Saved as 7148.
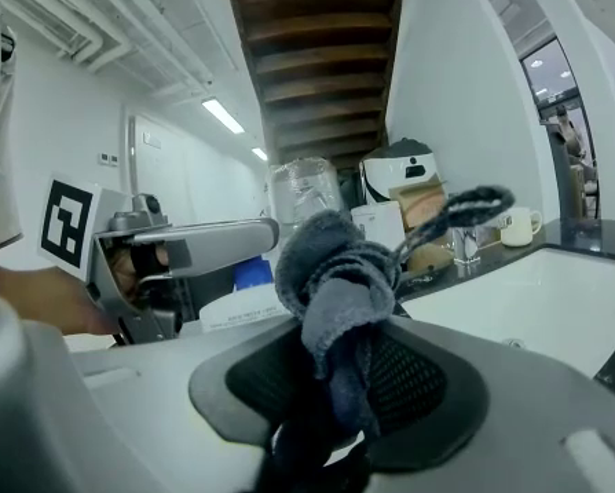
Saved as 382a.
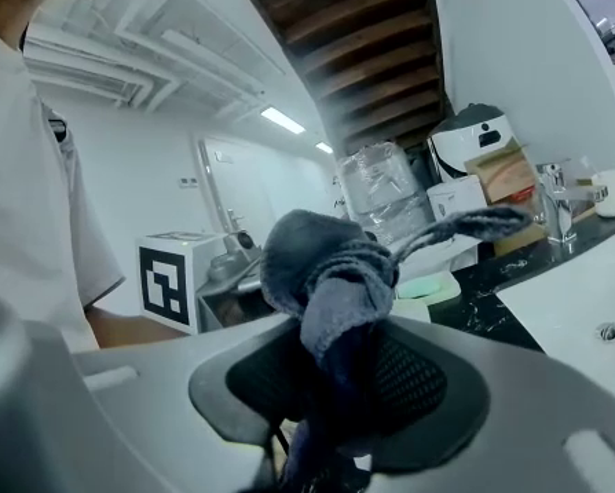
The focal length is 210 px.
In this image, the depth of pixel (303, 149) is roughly 4.31 m.
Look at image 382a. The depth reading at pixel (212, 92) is 1.79 m.
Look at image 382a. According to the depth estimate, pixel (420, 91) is 1.54 m from the camera.
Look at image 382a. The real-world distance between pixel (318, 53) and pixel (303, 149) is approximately 3.12 m.
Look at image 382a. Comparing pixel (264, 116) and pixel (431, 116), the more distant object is pixel (264, 116).
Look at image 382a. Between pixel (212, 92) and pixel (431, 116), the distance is 2.41 m.
